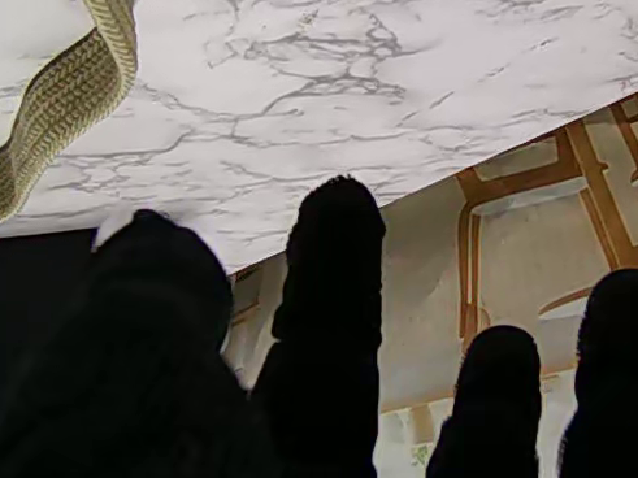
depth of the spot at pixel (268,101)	38.1 cm
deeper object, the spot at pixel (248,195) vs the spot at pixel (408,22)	the spot at pixel (248,195)
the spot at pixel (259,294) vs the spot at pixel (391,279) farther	the spot at pixel (259,294)
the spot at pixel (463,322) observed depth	71.6 cm
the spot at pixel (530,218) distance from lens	68.6 cm
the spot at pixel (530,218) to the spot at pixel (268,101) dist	39.0 cm
